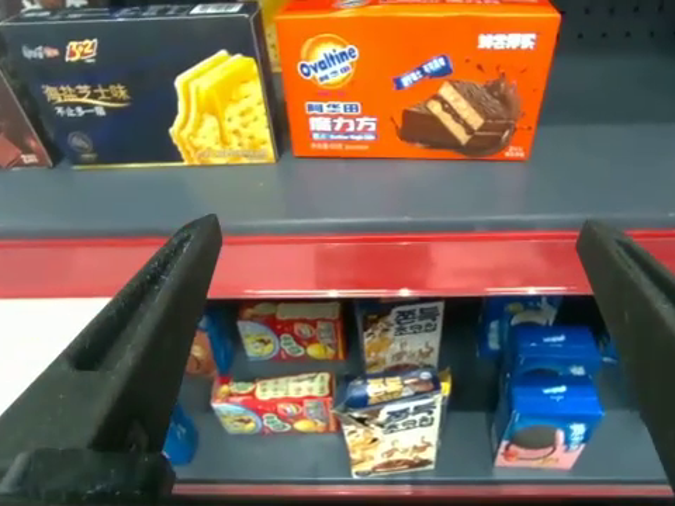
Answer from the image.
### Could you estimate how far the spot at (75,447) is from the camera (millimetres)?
67 mm

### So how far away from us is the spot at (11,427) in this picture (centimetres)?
7.0 cm

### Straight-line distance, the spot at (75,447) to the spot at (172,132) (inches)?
11.3 in

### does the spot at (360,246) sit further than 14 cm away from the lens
Yes

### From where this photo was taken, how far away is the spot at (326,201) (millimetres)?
297 mm

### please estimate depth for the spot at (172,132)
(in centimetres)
32.2 cm

